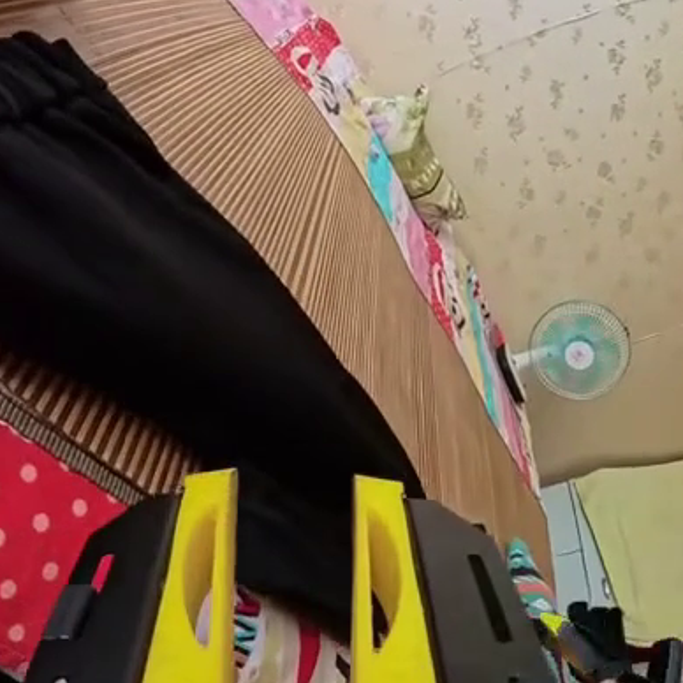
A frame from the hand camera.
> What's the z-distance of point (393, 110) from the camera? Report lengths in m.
1.61 metres
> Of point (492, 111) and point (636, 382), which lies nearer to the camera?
point (492, 111)
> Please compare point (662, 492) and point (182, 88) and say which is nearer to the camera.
point (182, 88)
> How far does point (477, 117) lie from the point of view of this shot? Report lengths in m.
1.86 metres
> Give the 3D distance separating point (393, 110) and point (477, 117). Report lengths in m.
0.44 metres
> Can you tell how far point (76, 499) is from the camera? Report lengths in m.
0.23 metres
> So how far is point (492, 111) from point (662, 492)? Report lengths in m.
2.35 metres
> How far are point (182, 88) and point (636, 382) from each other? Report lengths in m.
2.73 metres
